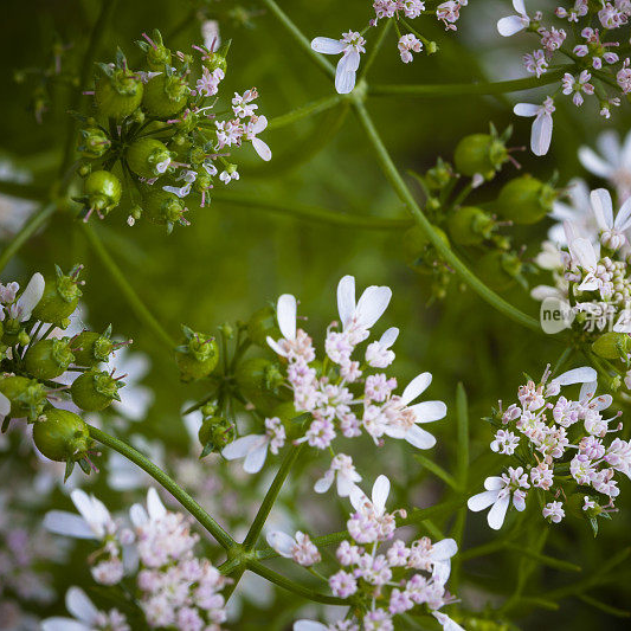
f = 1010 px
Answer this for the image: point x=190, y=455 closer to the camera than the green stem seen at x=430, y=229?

No

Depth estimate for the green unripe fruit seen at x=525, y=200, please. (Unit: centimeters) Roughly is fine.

7 centimeters

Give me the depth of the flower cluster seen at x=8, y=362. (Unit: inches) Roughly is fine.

3 inches

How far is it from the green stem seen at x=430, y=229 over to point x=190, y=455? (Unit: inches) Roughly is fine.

2 inches

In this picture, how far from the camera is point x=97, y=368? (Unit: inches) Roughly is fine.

3 inches

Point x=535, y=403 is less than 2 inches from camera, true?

No

